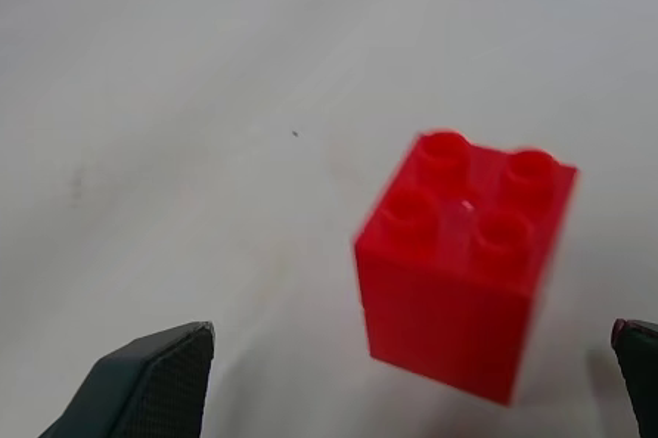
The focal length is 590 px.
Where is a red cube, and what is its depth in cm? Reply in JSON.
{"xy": [466, 261], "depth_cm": 8.9}
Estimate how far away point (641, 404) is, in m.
0.088
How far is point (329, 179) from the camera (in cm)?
15.0
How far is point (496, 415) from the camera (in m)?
0.108
